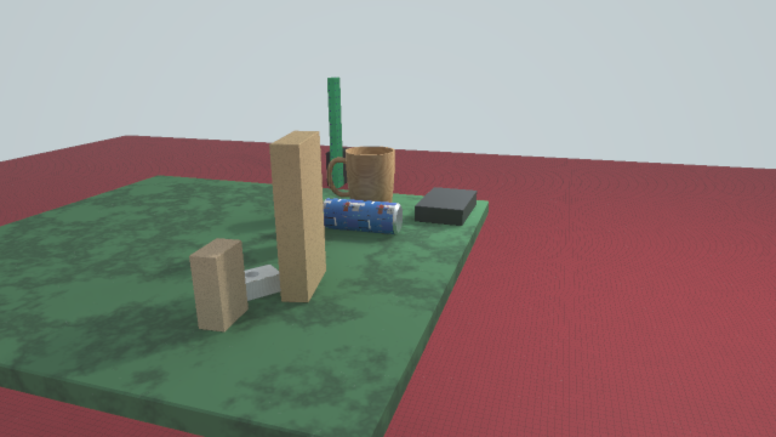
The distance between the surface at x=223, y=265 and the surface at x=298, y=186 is 12.2 cm.
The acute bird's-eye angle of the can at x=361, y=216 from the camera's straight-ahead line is 74°.
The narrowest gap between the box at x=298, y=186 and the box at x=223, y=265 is 4.2 cm.
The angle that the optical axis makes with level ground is 18°.
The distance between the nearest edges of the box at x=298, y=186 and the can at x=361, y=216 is 15.0 cm.
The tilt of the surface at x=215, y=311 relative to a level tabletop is 90°.
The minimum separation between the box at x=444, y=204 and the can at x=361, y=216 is 4.7 cm.
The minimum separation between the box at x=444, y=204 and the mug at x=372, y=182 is 5.8 cm.
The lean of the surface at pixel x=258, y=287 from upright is 1°.
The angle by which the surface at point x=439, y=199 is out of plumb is 90°.
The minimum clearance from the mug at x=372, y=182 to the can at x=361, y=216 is 5.3 cm.
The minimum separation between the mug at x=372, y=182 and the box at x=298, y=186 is 25.3 cm.
